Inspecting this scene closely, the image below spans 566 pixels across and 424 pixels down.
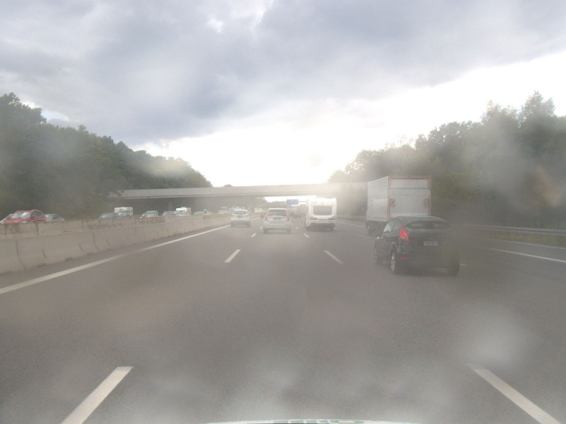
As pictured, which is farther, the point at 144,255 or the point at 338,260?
the point at 144,255

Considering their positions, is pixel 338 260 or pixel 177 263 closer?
pixel 177 263

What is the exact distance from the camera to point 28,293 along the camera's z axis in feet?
36.2

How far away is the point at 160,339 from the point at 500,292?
734 centimetres

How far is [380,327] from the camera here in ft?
25.9

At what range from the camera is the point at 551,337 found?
23.9 ft

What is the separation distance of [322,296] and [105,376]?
5.83m

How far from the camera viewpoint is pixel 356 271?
1556 cm

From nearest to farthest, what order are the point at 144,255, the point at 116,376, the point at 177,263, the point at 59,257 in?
the point at 116,376
the point at 59,257
the point at 177,263
the point at 144,255

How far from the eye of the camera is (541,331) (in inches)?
300

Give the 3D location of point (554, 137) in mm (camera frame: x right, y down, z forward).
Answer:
(30407, -7949, 63603)

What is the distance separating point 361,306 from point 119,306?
13.2 ft

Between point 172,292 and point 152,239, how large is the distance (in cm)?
1814

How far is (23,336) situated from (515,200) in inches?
1377

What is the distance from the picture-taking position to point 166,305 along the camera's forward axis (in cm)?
966

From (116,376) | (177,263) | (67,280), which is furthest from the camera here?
(177,263)

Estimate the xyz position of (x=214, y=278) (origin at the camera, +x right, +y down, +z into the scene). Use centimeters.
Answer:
(-162, 151, 1354)

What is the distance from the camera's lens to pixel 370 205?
3222cm

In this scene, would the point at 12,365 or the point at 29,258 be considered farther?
the point at 29,258

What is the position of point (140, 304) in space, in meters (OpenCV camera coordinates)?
(-2.43, 1.49, 9.75)

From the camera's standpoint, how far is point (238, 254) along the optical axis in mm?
21358

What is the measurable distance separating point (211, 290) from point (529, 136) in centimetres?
6359

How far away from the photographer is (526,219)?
4498cm
